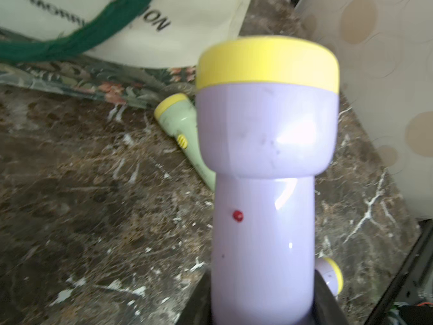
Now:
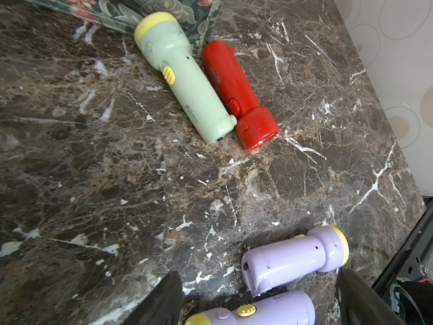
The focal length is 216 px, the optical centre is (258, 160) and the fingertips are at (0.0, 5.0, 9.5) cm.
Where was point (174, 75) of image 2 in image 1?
[186, 141]
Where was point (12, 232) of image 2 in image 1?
[65, 282]
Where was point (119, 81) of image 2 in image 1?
[142, 148]
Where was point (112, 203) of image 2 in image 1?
[139, 251]
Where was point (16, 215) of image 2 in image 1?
[68, 267]
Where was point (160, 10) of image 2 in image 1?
[175, 91]
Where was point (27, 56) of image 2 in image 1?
[75, 139]
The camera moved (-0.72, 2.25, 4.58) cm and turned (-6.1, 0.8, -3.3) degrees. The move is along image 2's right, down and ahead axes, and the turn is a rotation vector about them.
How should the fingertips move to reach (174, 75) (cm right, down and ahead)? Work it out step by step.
Same point in image 1: (186, 141)
Lens distortion: small, but non-square pixels can throw off triangulation
Depth by eye: about 20.6 cm
Right of the camera: about -8.0 cm
Down from the camera: about -7.6 cm
Offset = (right, down, depth) - fingertips = (-8.0, -7.6, 20.6) - (0.0, 5.0, 9.5) = (-8.0, -12.6, 11.1) cm
Between the fingers? no
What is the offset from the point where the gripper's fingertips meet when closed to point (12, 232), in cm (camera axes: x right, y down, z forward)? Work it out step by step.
Same point in image 1: (65, 282)
Lens distortion: small
Without the rotation = (65, 282) rotated by (6.1, -0.8, 3.3) degrees = (63, 244)
Shift in x = 63 - 12 = 51 px
Pixels from centre = 63 - 258 = -195 px
Depth = (focal length * move right - pixels from centre * move ahead) / shift = (216 * (-0.72) - (-195) * 4.58) / 51 = (-155.52 - (-893.1)) / 51 = 737.58 / 51 = 14.5 cm
Right of the camera: about -16.6 cm
Down from the camera: about 4.5 cm
Offset = (right, down, depth) - fingertips = (-16.6, 4.5, 14.5) - (0.0, 5.0, 9.5) = (-16.6, -0.5, 5.0) cm
Between the fingers? no
